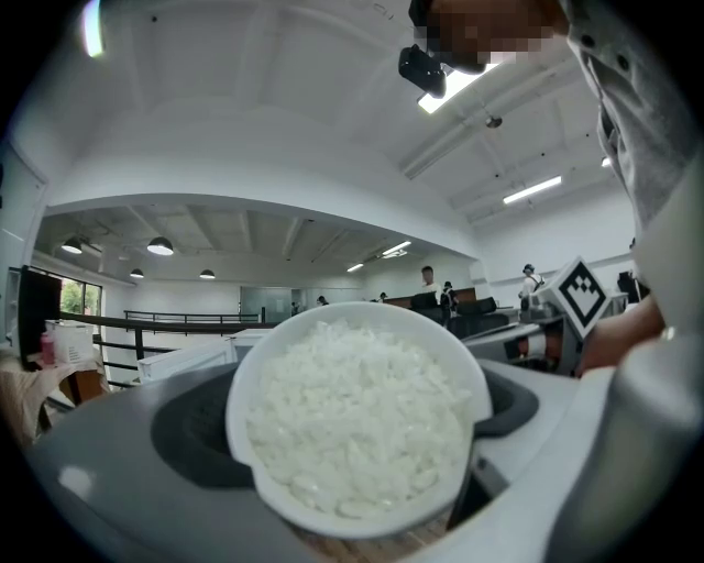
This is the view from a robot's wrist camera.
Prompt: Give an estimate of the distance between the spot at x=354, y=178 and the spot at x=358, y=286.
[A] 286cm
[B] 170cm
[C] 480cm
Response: [C]

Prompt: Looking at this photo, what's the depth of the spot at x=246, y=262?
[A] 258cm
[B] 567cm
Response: [B]

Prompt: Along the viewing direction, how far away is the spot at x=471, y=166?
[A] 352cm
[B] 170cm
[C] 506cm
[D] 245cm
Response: [D]

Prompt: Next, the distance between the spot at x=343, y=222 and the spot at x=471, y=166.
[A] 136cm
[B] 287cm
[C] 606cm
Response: [B]

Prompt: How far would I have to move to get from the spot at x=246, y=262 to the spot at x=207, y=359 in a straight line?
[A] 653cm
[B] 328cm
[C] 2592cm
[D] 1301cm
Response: [A]

